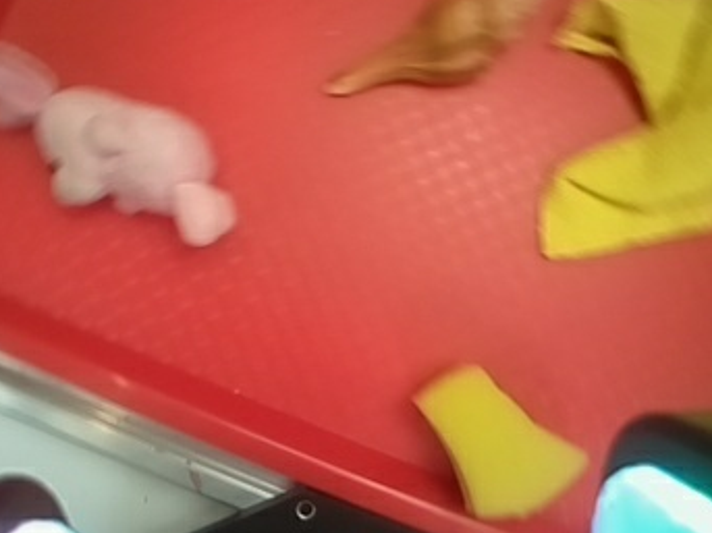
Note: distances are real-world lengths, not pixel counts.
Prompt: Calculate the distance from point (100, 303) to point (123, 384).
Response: Approx. 34mm

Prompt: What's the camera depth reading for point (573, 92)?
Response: Approx. 263mm

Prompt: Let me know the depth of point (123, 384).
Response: Approx. 250mm

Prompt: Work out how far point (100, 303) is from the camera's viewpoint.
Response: Approx. 263mm

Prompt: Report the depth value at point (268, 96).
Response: Approx. 263mm

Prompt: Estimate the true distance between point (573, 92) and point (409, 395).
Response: Approx. 133mm

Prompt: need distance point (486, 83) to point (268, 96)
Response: Approx. 85mm

